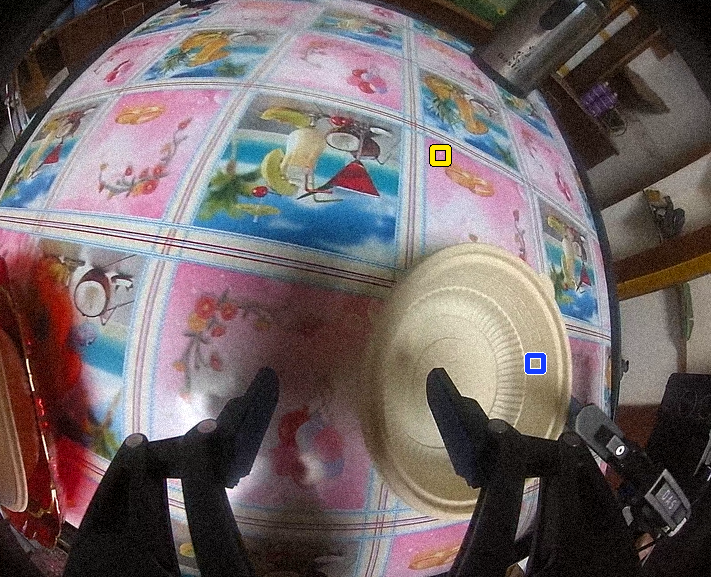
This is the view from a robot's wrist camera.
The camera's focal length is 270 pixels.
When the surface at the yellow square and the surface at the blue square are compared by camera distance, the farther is the surface at the yellow square.
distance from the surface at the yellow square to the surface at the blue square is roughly 18.0 centimeters
